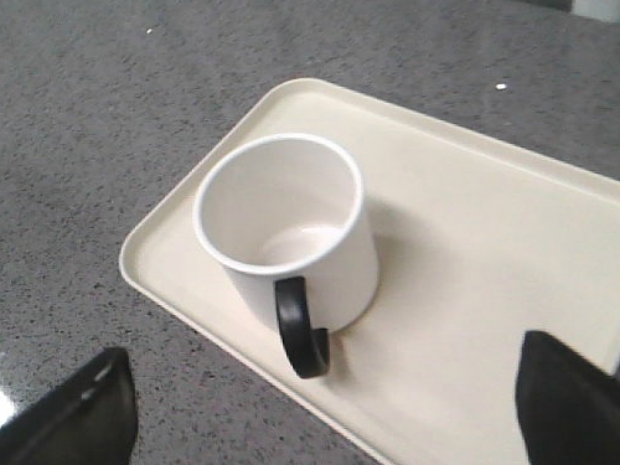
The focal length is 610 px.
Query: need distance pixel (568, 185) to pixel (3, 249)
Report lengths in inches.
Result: 16.0 inches
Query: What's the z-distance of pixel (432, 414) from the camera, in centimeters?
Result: 32.6 centimeters
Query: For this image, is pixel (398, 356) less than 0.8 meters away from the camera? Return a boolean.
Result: true
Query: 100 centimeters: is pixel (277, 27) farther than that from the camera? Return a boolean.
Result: false
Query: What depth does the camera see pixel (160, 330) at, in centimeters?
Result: 39.6 centimeters
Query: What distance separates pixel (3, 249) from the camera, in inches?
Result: 18.4 inches
